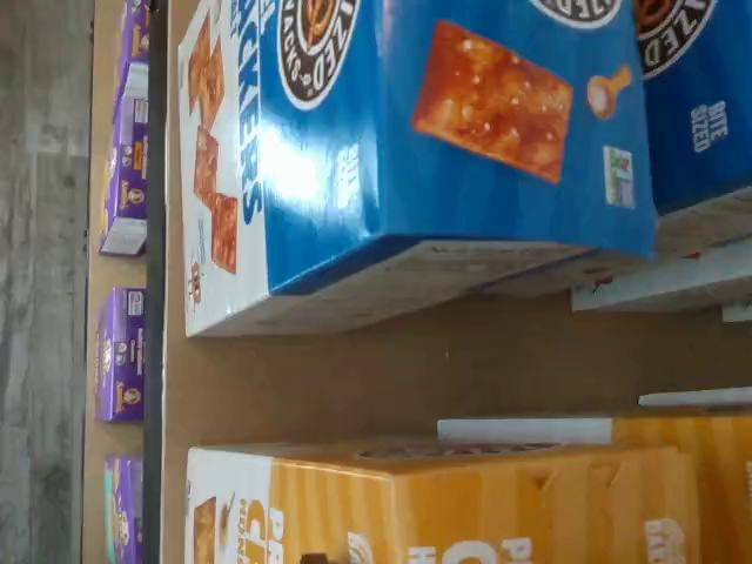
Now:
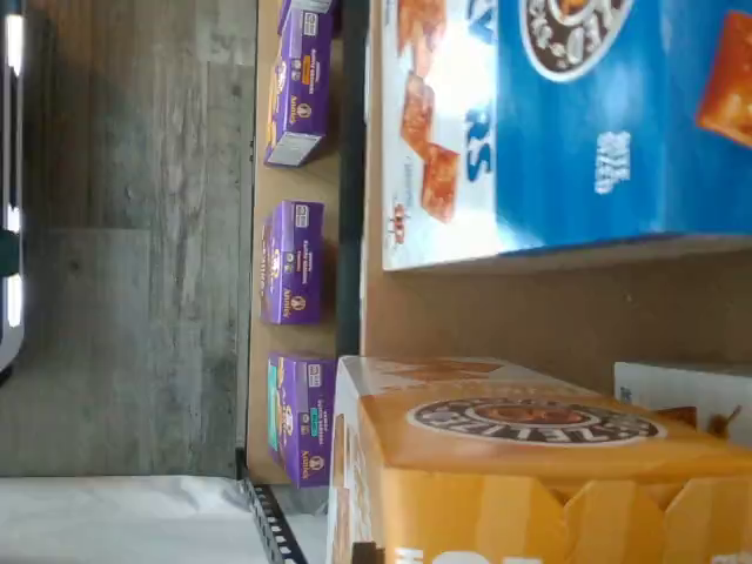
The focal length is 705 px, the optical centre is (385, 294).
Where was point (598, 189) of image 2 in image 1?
[339, 206]
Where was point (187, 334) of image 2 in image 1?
[11, 442]
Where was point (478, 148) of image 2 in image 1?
[251, 188]
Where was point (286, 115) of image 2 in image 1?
[116, 201]
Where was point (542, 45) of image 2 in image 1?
[294, 77]
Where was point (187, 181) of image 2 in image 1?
[13, 275]
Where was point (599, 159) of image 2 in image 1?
[338, 176]
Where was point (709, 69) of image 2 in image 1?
[420, 76]
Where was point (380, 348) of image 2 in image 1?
[185, 421]
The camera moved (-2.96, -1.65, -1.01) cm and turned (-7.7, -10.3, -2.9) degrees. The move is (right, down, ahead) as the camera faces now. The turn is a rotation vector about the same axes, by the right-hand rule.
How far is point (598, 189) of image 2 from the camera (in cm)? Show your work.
In image 1: (339, 206)
Lens distortion: small
Corrected for the turn = (339, 206) rotated by (7.7, 10.3, 2.9) degrees = (474, 108)
Parallax in x = 474 − 598 = -124 px
Pixels from centre = 474 − 385 = 89 px
Depth = (focal length × move right − pixels from centre × move ahead) ÷ parallax = (705 × (-2.96) − 89 × (-1.01)) ÷ (-124) = (-2086.8 − (-89.89)) ÷ (-124) = -1996.91 ÷ (-124) = 16.1 cm
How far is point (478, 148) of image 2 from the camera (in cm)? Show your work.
In image 1: (251, 188)
Lens distortion: small
Corrected for the turn = (251, 188) rotated by (7.7, 10.3, 2.9) degrees = (385, 87)
Parallax in x = 385 − 478 = -93 px
Pixels from centre = 385 − 385 = 0 px
Depth = (focal length × move right − pixels from centre × move ahead) ÷ parallax = (705 × (-2.96) − 0 × (-1.01)) ÷ (-93) = (-2086.8 − 0) ÷ (-93) = -2086.8 ÷ (-93) = 22.4 cm
